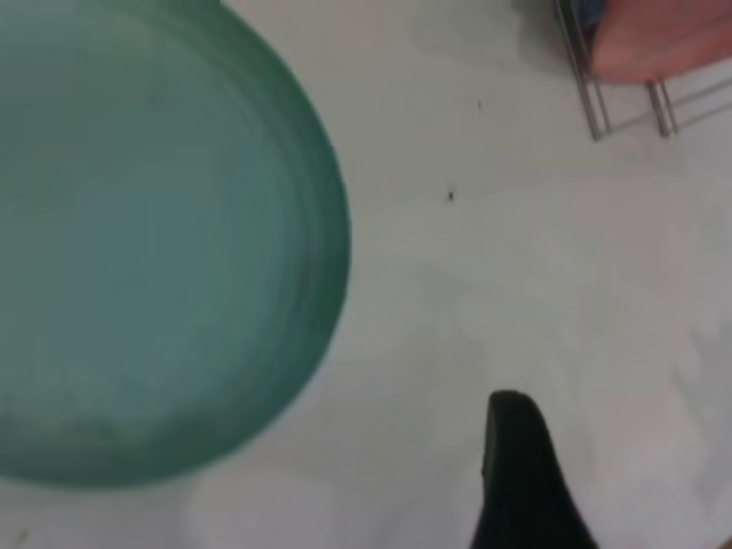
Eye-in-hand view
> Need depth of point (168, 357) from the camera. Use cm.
approximately 27.8cm
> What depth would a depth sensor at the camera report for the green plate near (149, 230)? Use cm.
approximately 28.1cm
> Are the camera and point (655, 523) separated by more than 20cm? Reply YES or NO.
YES
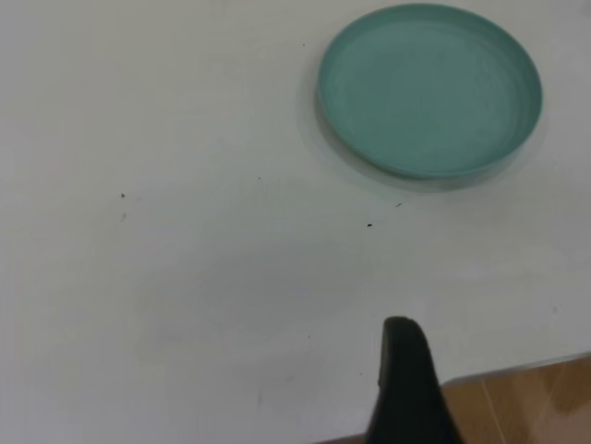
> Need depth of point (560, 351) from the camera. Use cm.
approximately 42.3cm
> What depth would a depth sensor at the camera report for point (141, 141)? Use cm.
approximately 50.9cm
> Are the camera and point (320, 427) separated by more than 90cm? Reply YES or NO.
NO
